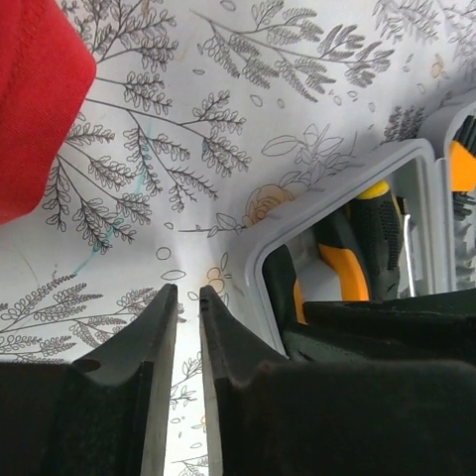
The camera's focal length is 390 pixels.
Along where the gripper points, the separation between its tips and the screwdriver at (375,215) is 4.1 cm.
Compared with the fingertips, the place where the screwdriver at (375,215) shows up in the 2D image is higher.
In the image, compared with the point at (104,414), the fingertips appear higher.
